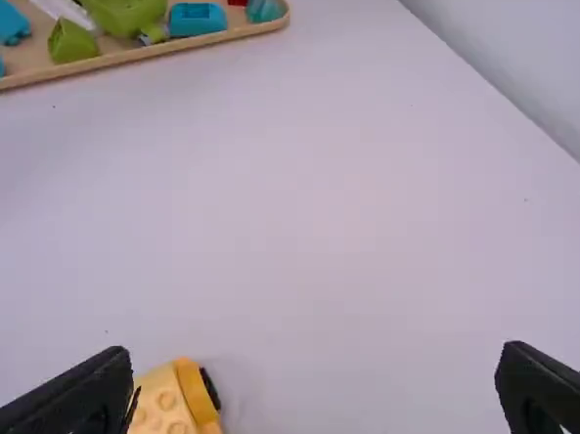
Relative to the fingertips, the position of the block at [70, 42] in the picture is higher.
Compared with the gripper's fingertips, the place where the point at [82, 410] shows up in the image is lower.
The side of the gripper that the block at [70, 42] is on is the left.
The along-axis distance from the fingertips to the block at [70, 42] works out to 32.6 centimeters.
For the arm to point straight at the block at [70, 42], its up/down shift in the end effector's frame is 7.2 centimeters up.
